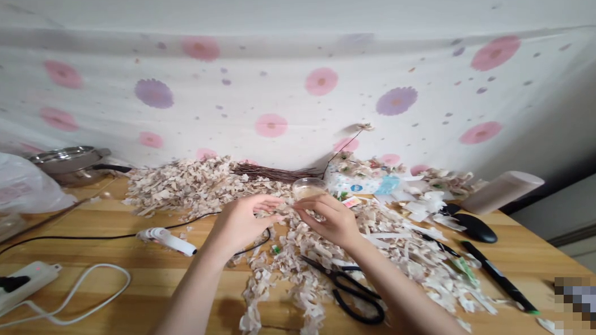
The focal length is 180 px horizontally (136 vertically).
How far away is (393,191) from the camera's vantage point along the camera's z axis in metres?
0.627

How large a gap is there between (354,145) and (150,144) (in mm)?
657

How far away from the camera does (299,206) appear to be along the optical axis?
0.282m

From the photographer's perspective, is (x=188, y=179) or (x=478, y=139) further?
(x=478, y=139)

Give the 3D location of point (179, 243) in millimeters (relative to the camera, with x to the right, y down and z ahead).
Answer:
(-240, 205, 334)

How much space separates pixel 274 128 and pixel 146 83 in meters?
0.347

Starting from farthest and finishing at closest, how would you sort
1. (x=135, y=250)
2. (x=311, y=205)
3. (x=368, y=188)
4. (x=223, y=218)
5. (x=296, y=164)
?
1. (x=296, y=164)
2. (x=368, y=188)
3. (x=135, y=250)
4. (x=311, y=205)
5. (x=223, y=218)

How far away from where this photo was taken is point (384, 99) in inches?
19.15

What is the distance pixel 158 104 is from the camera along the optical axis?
419 millimetres

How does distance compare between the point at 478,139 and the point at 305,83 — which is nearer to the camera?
the point at 305,83

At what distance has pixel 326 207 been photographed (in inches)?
10.44

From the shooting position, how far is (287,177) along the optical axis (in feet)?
2.010

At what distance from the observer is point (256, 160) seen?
608 millimetres

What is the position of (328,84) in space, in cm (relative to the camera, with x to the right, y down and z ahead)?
(7.0, -26.1, 43.6)

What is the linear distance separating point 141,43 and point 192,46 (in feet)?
0.350

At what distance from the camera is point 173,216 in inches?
16.93

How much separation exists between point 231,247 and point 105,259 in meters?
0.371

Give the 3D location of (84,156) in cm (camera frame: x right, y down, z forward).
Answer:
(-62.2, -4.2, 43.2)

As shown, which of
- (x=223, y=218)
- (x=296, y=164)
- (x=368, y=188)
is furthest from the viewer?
(x=296, y=164)

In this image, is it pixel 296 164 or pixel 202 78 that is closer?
pixel 202 78

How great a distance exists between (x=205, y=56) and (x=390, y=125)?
0.523 meters

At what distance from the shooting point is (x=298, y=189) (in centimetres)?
55.6

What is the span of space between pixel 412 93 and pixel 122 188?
93.5 centimetres
